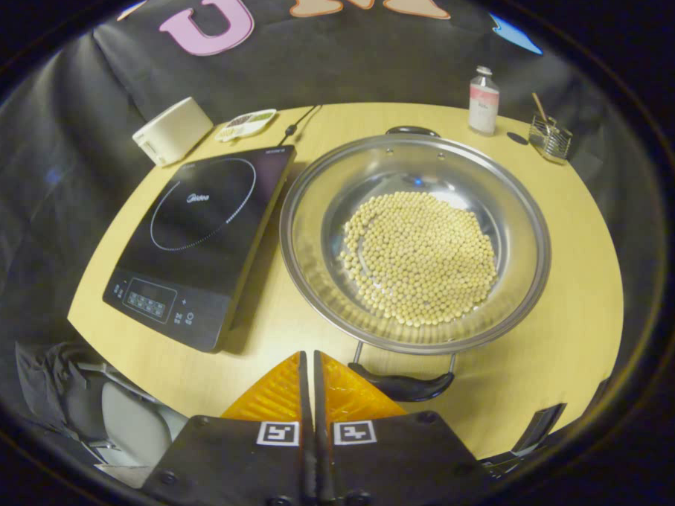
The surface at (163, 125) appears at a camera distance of 39.7 centimetres.
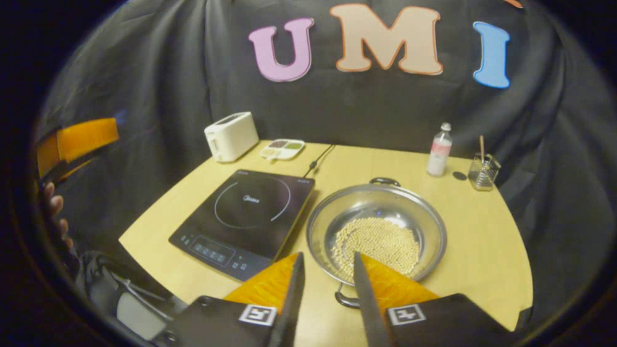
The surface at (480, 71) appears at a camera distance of 40.0 centimetres.
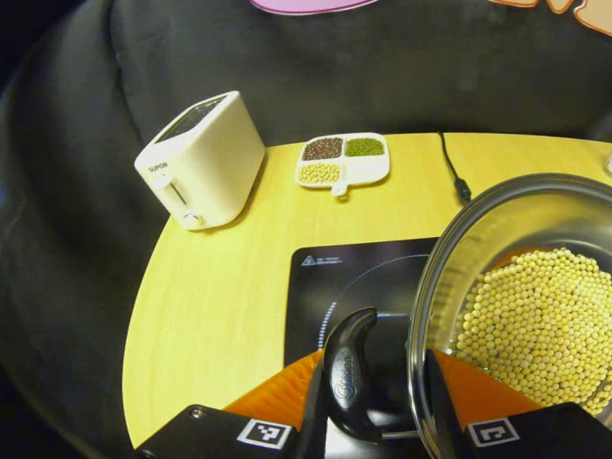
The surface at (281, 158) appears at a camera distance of 52.3 centimetres.
